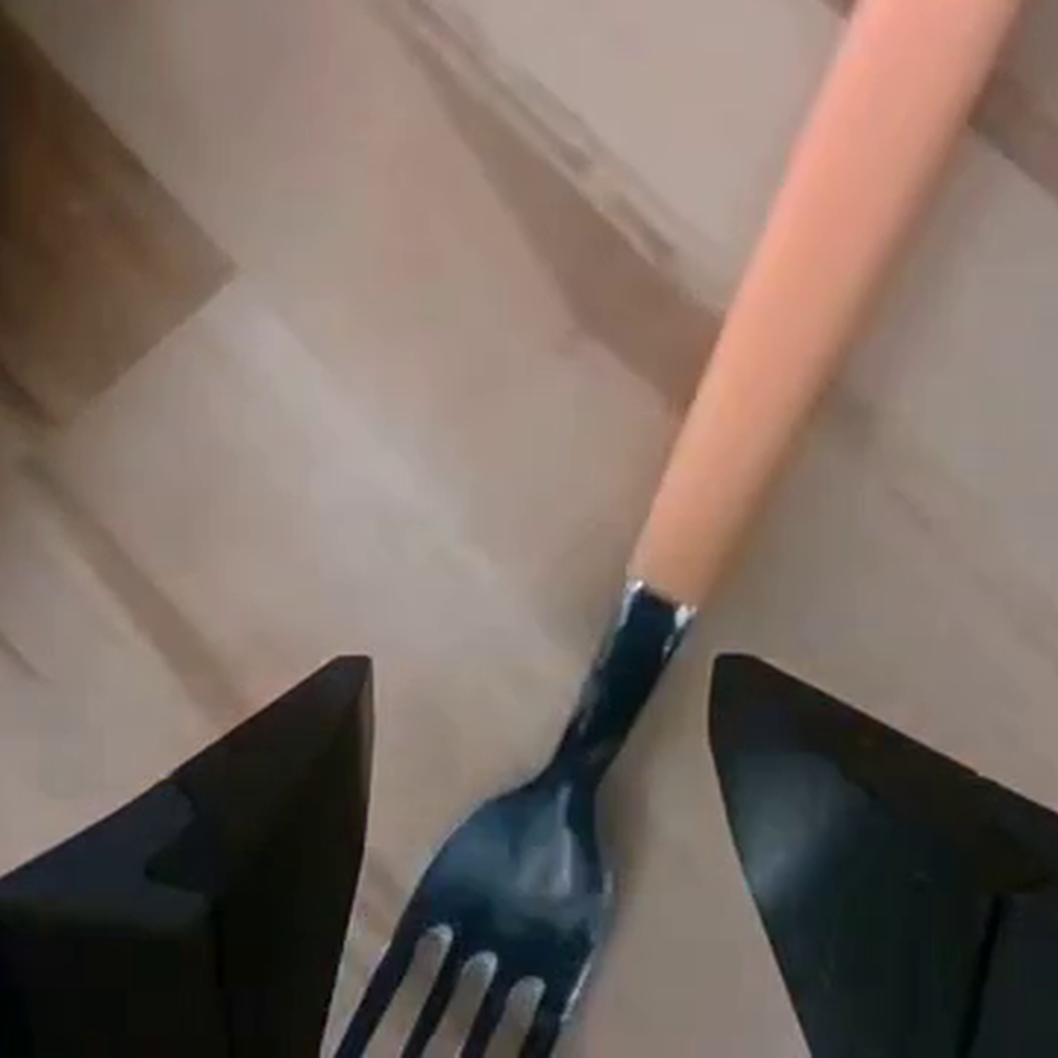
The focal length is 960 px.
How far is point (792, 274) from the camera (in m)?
0.10
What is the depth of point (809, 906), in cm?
8.3
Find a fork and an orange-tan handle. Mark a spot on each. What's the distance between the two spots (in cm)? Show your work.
Fork: pixel (509, 897), depth ≈ 10.8 cm
Orange-tan handle: pixel (915, 57), depth ≈ 9.8 cm
Gap in the image plane ≈ 10.0 cm
Depth gap = 10.8 - 9.8 = 1.0 cm
Distance = sqrt(gap in the image plane^2 + depth gap^2) = sqrt(10.0^2 + 1.0^2) = 10.0 cm
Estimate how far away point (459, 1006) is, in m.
0.11
